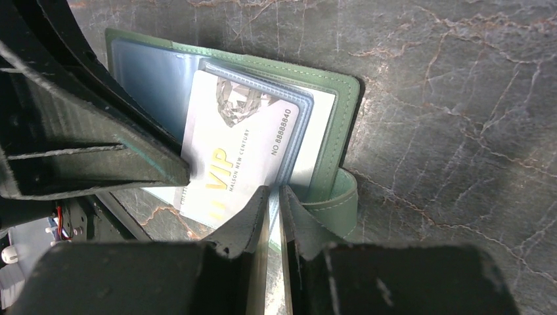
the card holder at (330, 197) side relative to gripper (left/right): Right
